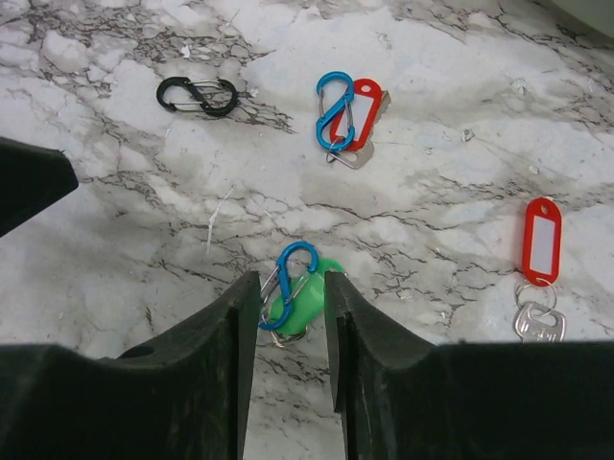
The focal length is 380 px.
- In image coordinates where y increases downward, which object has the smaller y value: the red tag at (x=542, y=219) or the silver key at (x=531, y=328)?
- The red tag.
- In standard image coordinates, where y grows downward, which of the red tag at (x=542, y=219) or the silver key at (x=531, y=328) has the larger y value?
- The silver key.
